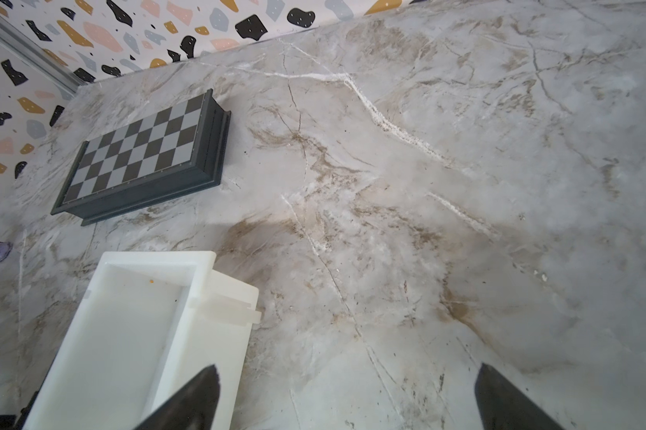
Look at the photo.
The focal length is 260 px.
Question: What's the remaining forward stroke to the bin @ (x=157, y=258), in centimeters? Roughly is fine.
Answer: About 11 cm.

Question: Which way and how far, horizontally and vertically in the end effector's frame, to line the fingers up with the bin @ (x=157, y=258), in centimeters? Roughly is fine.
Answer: 15 cm to the left, 2 cm down.

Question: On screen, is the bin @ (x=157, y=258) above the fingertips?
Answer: Yes.

